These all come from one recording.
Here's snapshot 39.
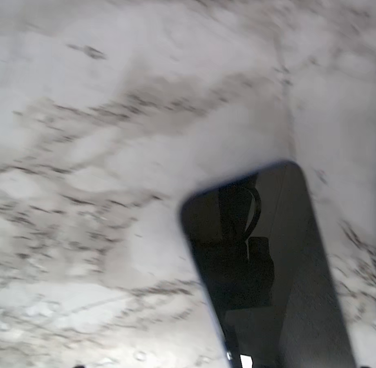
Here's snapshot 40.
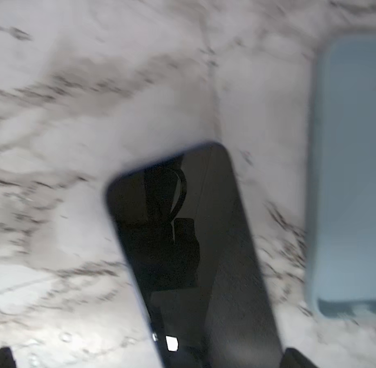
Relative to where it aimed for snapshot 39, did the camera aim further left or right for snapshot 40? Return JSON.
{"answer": "right"}

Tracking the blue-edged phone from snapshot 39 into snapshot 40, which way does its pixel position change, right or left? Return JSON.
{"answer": "left"}

